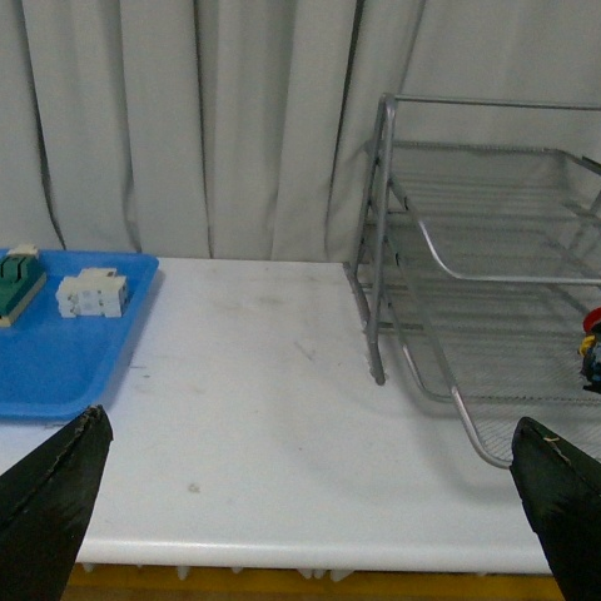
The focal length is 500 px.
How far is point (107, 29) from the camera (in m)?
0.583
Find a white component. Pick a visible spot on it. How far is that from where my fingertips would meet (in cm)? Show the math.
Where the fingertips would meet: at (301, 413), depth ≈ 10.2 cm
White component: at (93, 294), depth ≈ 61.8 cm
Ahead = object depth - fingertip depth = 61.8 - 10.2 = 51.6 cm
Right of the fingertips ≈ -21.2 cm
Down from the fingertips ≈ -3.8 cm
Straight-line distance = √(ahead² + right² + down²) = √(51.6² + (-21.2)² + (-3.8)²) = 55.9 cm
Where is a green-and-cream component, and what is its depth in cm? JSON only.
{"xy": [9, 286], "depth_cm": 63.9}
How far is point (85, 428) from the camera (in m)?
0.089
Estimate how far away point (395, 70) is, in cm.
59.7
